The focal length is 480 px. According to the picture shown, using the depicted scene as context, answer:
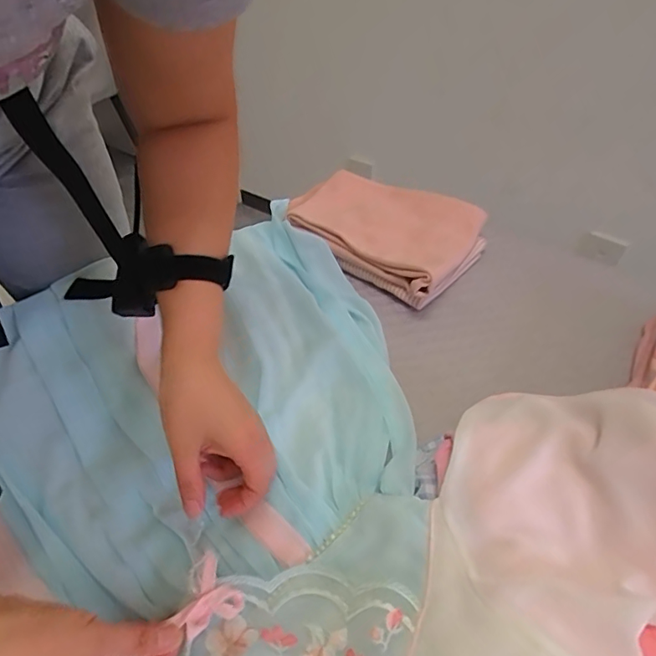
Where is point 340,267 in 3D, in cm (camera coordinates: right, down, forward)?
(1.7, -8.3, 66.2)

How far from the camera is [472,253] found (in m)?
0.688

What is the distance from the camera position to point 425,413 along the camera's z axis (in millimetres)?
535

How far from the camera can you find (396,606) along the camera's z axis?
336 millimetres

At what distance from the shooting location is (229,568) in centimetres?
38.6

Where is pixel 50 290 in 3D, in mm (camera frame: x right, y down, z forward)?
(-312, -42, 544)

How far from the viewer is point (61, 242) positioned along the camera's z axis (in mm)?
538

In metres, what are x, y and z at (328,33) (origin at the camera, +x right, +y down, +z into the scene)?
(0.001, -0.720, 1.184)

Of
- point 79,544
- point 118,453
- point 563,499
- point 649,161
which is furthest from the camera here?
point 649,161

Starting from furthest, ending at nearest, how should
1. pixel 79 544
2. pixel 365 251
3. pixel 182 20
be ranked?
pixel 365 251 → pixel 79 544 → pixel 182 20

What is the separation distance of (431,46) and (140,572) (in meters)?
1.155

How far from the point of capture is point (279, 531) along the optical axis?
0.404 m

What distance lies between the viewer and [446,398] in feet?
1.765

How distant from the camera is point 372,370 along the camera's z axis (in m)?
0.532

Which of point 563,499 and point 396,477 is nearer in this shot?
point 563,499

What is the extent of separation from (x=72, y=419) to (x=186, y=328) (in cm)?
18.1

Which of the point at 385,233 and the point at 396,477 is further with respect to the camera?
the point at 385,233

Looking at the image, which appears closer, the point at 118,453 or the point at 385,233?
the point at 118,453

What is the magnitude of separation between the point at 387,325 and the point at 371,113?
2.920ft

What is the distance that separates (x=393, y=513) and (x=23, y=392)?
367 mm

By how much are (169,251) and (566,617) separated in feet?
1.238

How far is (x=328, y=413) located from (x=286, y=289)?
199mm

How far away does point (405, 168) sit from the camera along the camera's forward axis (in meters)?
1.248
